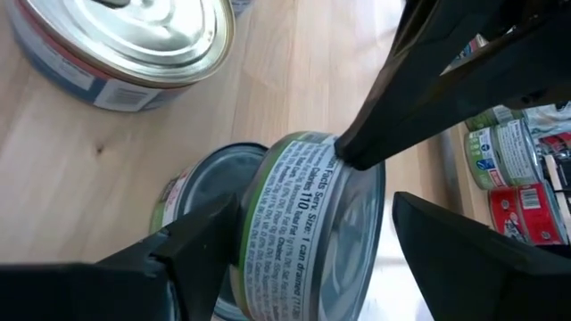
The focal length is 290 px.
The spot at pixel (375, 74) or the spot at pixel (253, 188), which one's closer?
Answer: the spot at pixel (253, 188)
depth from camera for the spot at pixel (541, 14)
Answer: 86 mm
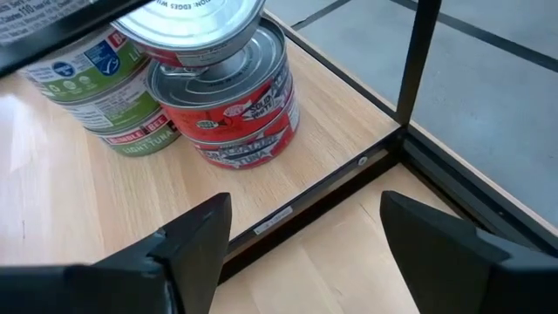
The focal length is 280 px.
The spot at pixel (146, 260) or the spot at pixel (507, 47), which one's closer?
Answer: the spot at pixel (146, 260)
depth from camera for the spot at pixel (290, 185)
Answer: 189 mm
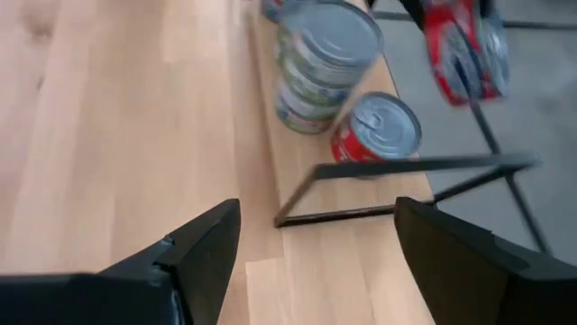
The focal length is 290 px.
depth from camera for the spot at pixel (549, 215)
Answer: 1510 mm
